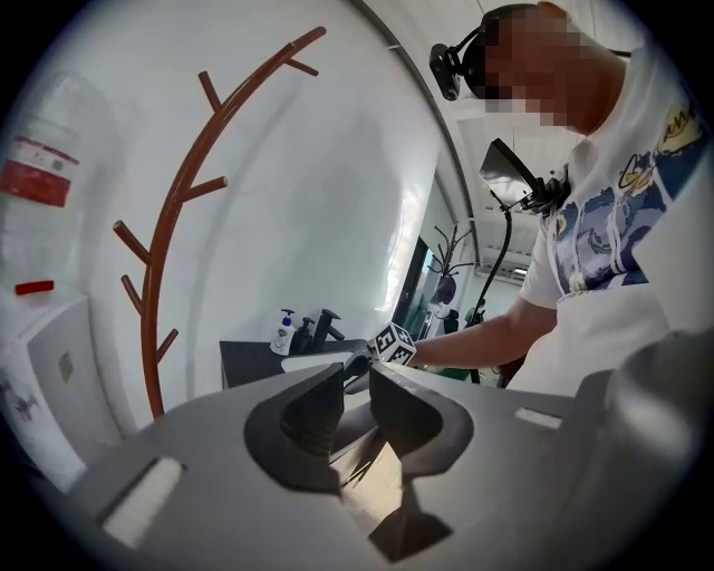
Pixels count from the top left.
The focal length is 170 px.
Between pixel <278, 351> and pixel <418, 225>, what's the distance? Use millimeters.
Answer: Approx. 1238 mm
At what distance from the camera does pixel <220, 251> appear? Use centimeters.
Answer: Approx. 42.8 cm
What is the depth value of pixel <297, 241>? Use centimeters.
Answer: Approx. 60.2 cm
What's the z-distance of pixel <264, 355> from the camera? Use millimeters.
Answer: Approx. 520 mm
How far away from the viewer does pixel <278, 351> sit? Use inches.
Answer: Approx. 21.9 in
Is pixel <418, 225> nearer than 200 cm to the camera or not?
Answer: Yes
